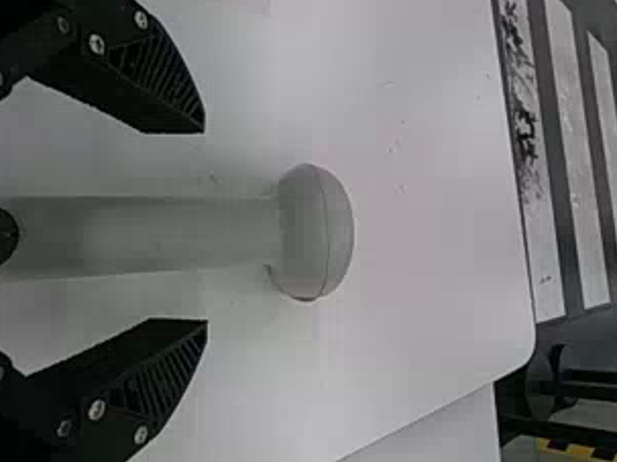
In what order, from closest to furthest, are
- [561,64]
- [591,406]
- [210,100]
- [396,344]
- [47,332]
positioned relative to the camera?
1. [47,332]
2. [210,100]
3. [396,344]
4. [591,406]
5. [561,64]

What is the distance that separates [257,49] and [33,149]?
14.2 cm

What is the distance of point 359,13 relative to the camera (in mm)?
351

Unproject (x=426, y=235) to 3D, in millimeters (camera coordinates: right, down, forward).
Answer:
(101, 3, 370)

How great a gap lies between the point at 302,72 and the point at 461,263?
0.730 feet

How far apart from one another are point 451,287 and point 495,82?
0.264 metres

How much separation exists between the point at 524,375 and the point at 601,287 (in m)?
1.391

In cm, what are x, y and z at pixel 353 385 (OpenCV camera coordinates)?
(3.1, 10.5, 30.0)

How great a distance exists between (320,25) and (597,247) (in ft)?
10.839

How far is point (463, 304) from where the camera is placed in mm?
394

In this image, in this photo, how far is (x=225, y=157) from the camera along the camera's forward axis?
0.259 metres

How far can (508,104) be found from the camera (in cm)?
223.9

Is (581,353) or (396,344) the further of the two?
(581,353)

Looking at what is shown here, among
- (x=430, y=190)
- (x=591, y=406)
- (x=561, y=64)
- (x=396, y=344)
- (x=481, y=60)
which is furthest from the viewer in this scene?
(x=561, y=64)

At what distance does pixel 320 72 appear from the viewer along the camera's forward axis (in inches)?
12.40

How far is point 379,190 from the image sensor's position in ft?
1.110

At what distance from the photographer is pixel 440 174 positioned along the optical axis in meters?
0.394

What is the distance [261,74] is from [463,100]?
0.807ft

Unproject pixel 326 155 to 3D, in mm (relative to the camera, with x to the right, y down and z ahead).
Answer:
(13, -53, 309)

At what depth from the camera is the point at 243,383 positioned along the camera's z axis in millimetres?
251

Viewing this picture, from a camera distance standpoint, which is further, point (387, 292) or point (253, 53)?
point (387, 292)

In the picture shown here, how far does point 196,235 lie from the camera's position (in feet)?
0.616

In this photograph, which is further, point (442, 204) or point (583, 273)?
point (583, 273)
